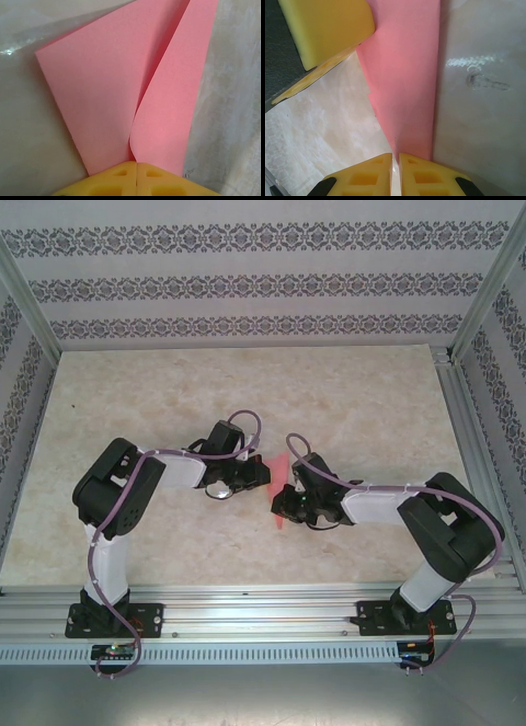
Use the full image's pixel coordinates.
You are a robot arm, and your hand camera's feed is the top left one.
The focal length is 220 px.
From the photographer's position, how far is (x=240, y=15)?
0.16m

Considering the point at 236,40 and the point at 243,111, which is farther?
the point at 243,111

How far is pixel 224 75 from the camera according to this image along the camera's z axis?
0.16m

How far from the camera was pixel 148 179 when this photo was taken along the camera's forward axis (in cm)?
7.5

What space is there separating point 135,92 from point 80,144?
0.03 meters

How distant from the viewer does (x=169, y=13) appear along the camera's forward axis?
0.09 metres

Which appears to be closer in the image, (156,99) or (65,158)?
(65,158)

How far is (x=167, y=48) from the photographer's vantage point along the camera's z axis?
0.09m

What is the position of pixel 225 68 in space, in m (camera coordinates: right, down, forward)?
(0.068, -0.021, 0.156)

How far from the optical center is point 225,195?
0.21 metres

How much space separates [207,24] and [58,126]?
0.272ft

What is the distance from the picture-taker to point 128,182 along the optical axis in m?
0.07

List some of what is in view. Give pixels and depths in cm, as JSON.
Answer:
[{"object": "paper", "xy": [127, 78], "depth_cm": 8.1}]

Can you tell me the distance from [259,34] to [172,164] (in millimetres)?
160

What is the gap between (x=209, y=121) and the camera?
0.15 metres

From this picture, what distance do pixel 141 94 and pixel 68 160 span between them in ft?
0.12

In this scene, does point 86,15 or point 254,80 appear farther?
point 254,80

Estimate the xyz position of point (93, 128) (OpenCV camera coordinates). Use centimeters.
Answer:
(-1.2, 1.0, 7.5)
